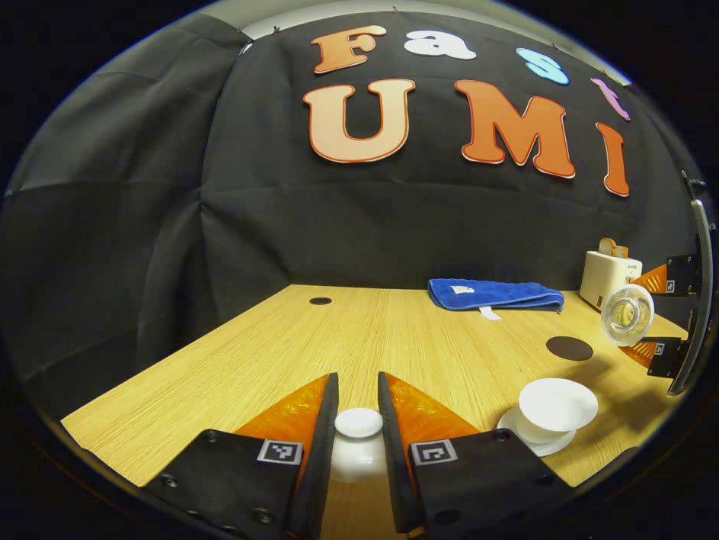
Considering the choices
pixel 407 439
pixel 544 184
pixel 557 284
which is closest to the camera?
pixel 407 439

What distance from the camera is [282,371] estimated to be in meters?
0.281

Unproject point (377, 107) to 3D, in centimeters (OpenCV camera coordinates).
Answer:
(4.9, -48.8, 51.1)

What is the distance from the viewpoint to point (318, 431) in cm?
7.9

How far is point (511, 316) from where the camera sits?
452 mm

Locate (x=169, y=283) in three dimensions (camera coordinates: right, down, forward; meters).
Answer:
(-0.467, 0.034, 0.466)

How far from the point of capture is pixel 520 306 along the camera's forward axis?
48.3 cm

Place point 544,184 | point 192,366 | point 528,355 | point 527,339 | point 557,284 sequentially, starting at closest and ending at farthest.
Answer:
1. point 192,366
2. point 528,355
3. point 527,339
4. point 544,184
5. point 557,284

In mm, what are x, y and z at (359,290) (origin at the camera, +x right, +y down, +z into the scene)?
(1, 64, 681)

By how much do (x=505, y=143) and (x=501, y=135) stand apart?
28mm

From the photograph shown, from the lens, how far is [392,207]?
0.605 meters

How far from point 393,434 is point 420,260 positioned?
0.592 meters

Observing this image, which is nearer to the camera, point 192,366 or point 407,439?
point 407,439

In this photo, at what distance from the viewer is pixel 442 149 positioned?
1.734ft

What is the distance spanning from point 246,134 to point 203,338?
0.606 m

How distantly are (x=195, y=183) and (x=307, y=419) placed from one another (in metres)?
0.691

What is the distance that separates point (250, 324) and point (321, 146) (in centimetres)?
52.5

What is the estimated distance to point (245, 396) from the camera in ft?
0.705

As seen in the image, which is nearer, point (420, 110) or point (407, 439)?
point (407, 439)

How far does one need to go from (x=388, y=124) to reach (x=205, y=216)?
1.874 ft

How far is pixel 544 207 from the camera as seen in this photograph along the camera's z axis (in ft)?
1.607

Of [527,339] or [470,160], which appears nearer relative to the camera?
[527,339]

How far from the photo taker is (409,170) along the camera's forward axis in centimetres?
56.4
